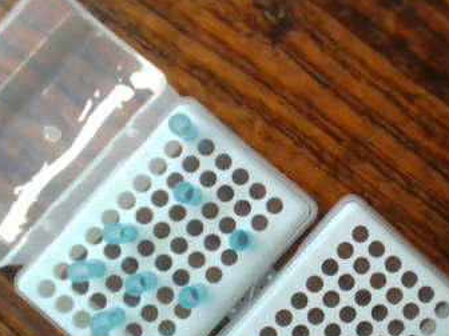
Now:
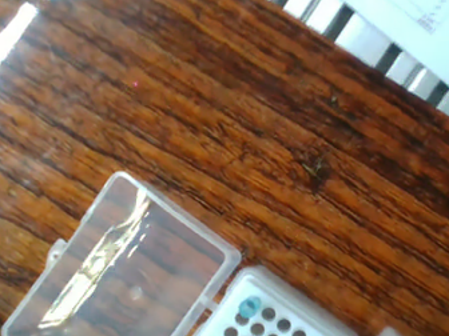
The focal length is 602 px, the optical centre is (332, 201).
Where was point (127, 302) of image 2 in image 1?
[41, 146]
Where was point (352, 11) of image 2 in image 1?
out of view
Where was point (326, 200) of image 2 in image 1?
[287, 54]
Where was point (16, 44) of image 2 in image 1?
out of view
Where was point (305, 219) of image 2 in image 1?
[260, 73]
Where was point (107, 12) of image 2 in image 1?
out of view
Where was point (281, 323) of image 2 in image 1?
[220, 159]
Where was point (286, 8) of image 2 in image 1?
out of view
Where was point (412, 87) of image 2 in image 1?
out of view
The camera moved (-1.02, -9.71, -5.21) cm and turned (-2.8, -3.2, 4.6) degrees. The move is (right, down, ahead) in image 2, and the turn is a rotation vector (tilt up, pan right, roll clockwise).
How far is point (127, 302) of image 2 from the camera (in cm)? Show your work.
Match in image 1: (41, 146)
Lens distortion: small
Corrected for the turn = (41, 146) rotated by (2.8, 3.2, -4.6) degrees = (76, 140)
Parallax in y = 140 − 302 = -162 px
Pixels from centre = 140 − 201 = -61 px
Depth = (focal length × move down − pixels from centre × move ahead) / parallax = (602 × (-9.71) − (-61) × (-5.21)) / (-162) = (-5845.42 − 317.81) / (-162) = -6163.23 / (-162) = 38.0 cm
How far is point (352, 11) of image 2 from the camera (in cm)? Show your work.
Match in image 1: out of view, so can't triangulate
Depth by eye ≈ 38.7 cm
